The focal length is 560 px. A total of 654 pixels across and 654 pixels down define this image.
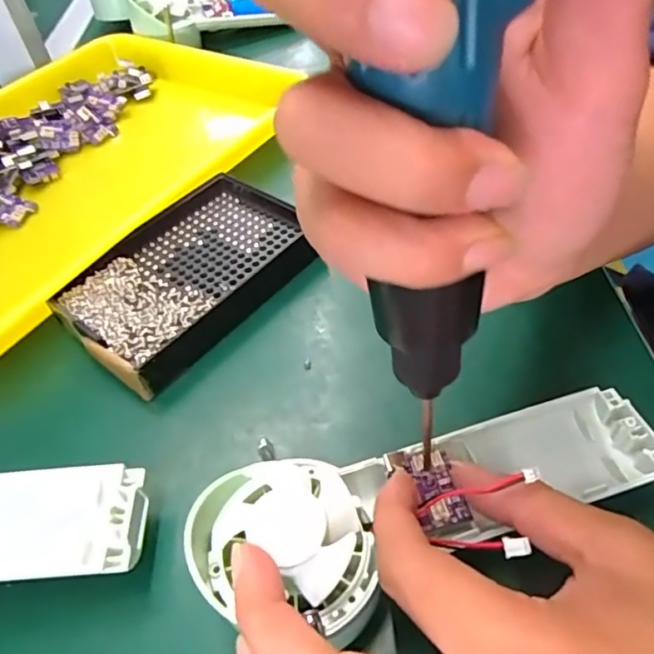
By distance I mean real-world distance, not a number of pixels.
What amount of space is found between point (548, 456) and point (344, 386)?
0.099 metres

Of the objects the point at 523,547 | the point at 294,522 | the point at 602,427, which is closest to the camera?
the point at 523,547

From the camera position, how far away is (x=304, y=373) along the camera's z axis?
0.937 ft

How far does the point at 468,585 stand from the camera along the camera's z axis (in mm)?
148

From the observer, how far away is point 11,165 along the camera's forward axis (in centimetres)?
40.7

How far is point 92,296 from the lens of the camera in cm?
31.0

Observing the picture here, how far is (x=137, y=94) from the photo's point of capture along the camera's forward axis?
478 mm

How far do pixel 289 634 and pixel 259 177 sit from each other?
12.64 inches

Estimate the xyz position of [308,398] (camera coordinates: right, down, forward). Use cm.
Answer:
(-0.9, 3.5, 27.5)

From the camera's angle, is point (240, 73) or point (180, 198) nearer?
point (180, 198)

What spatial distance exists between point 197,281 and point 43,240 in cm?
14.3

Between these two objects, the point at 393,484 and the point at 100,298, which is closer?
the point at 393,484

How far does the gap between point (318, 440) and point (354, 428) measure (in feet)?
0.058

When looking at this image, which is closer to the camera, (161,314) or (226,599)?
(226,599)

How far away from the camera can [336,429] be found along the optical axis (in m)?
0.261

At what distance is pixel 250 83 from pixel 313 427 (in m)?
0.328

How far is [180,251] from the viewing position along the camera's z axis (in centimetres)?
33.3

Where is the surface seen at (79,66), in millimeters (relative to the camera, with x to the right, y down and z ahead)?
(-221, -233, 500)

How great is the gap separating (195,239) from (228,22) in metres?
0.314

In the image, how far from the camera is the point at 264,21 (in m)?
0.551

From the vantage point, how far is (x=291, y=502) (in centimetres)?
19.4

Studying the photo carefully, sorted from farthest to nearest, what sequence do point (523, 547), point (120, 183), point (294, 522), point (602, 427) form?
1. point (120, 183)
2. point (602, 427)
3. point (294, 522)
4. point (523, 547)

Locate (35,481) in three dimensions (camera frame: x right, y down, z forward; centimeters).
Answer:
(-12.0, 6.4, 23.0)
